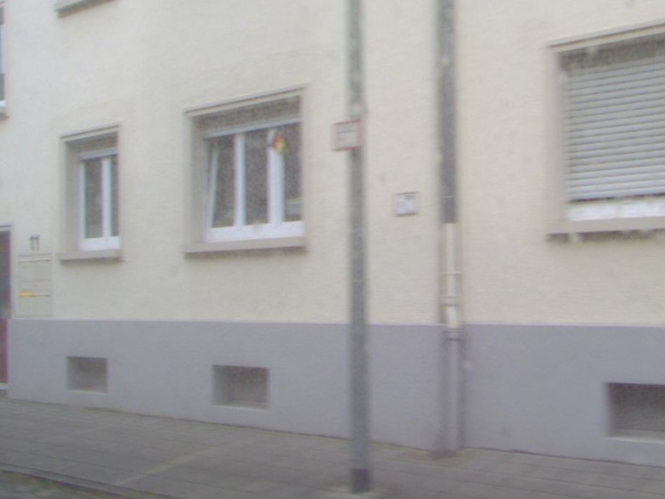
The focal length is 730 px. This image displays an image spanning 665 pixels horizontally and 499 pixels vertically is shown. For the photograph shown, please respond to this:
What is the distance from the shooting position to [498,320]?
6.23 meters

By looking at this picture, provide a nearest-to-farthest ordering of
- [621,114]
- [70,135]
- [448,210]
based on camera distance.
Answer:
[621,114] < [448,210] < [70,135]

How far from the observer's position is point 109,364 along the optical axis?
9.37 meters

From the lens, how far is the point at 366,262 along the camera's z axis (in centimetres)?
526

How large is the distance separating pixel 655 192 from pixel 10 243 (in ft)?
30.7

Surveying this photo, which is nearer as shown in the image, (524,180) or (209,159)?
(524,180)

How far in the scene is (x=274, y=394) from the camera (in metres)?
7.43

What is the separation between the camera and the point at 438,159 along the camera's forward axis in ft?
21.4

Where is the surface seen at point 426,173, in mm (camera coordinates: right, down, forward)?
(855, -653, 6524)

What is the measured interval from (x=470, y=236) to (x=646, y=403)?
2.04 meters

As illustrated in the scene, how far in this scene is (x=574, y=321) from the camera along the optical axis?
5.76 m

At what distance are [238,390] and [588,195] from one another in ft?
14.2

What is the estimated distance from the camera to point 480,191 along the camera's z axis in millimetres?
6384

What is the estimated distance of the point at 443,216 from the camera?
6510 millimetres

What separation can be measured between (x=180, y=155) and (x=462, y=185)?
363 centimetres

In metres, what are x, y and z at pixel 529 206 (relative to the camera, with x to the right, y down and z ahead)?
(1.69, -0.36, 6.09)

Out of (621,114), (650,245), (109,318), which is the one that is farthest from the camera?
(109,318)

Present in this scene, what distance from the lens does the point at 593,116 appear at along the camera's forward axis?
5.90 metres

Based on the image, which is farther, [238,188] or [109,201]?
[109,201]

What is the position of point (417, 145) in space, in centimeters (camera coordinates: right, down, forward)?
(78, -90, 660)

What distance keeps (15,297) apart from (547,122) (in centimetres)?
811

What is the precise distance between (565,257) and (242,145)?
3.98 meters

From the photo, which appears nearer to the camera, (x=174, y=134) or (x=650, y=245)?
(x=650, y=245)
